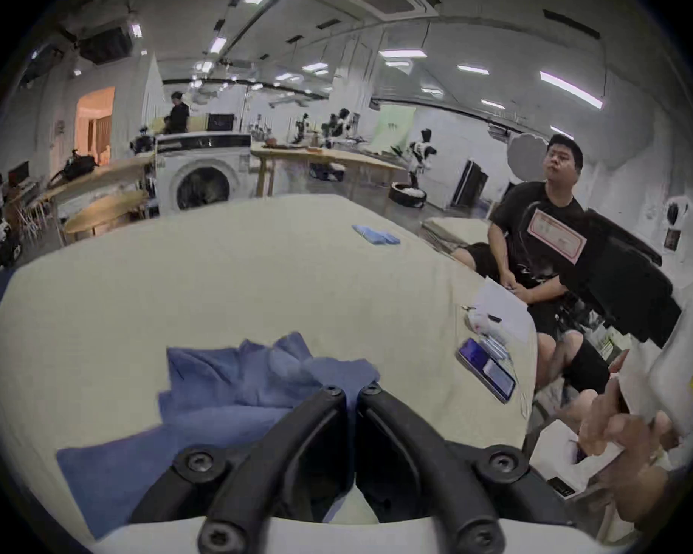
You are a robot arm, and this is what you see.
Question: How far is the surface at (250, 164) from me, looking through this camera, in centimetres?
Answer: 116.6 cm

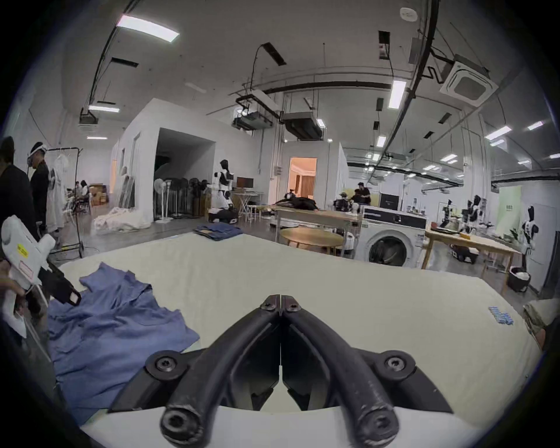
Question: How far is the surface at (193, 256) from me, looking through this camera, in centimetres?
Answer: 66.8 cm

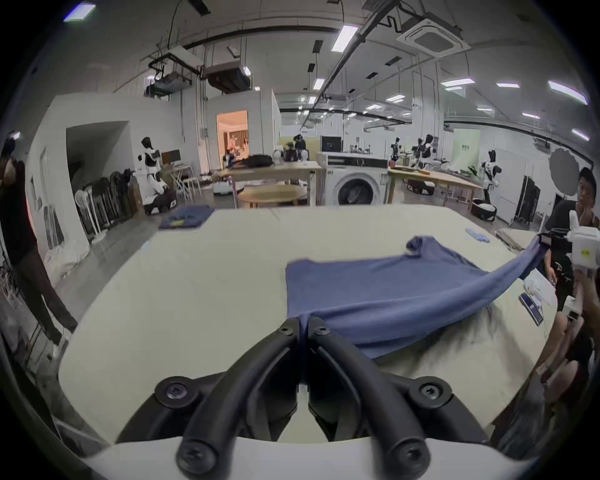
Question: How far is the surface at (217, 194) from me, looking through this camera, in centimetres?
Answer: 367.5 cm

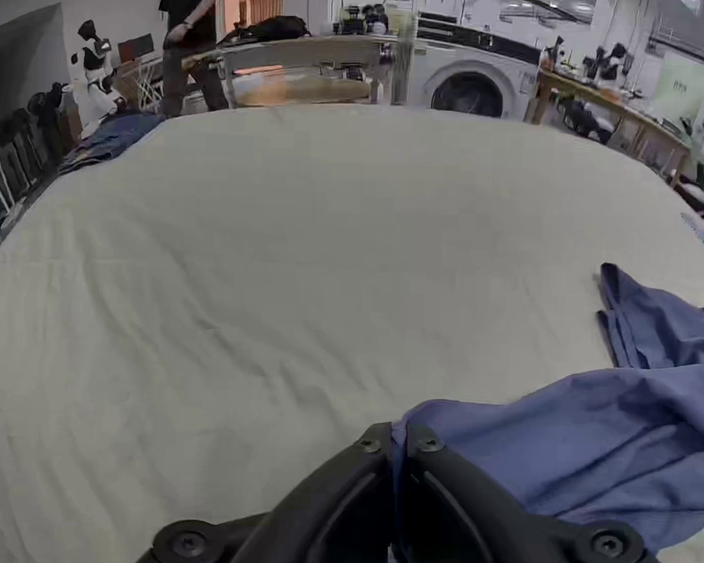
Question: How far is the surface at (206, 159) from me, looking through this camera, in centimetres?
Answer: 43.5 cm

